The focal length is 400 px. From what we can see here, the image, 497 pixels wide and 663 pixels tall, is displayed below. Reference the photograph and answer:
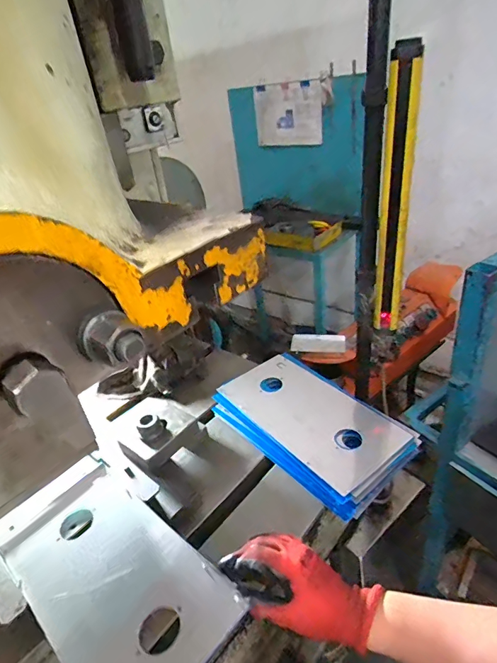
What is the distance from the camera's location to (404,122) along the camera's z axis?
1.540 ft

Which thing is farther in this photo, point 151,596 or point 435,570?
point 435,570

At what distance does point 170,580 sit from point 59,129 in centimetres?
42.4

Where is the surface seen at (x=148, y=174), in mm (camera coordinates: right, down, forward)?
(-250, -391, 1003)

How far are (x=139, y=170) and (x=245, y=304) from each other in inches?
64.79

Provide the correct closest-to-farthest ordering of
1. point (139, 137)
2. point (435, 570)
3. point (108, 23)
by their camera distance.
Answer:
1. point (108, 23)
2. point (139, 137)
3. point (435, 570)

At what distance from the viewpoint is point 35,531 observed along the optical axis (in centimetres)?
49.0

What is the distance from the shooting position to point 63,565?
44.6 cm

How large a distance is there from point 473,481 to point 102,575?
0.695 m

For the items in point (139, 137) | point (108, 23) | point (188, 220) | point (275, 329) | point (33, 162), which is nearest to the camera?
point (33, 162)

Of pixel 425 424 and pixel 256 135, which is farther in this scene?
pixel 256 135

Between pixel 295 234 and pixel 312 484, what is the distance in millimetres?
1086

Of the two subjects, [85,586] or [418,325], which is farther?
[418,325]

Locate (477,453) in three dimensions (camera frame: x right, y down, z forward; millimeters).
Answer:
(463, 247, 813)

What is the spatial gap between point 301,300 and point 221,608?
7.477 feet

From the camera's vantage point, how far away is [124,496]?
50.9 cm

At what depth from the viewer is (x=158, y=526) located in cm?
46.9

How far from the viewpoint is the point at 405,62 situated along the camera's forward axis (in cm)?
44.2

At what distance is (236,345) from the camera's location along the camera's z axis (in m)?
2.724

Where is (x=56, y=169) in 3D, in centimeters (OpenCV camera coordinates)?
(-13.0, -10.9, 27.2)

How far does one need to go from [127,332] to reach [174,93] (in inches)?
16.80

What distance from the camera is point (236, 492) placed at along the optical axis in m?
0.596

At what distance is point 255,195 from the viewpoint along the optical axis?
1862mm
